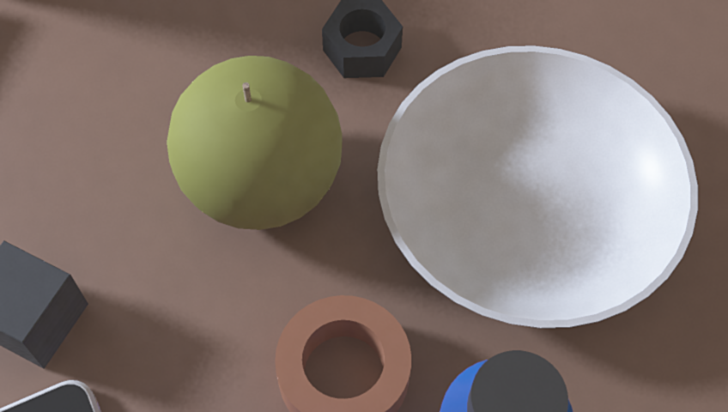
Checking: how far is the nut seen at <362, 21> from the bowl seen at <537, 186>? -> roughly 11.4 centimeters
Tell me the distance between the cube seen at <35, 305> and point <42, 212>. -> roughly 6.5 centimeters
Depth-wise, the cube seen at <35, 305> or the nut seen at <362, 21>: which comes first? -> the cube
I'd like the distance from the camera to point <42, 212>. -> roughly 46.2 centimeters
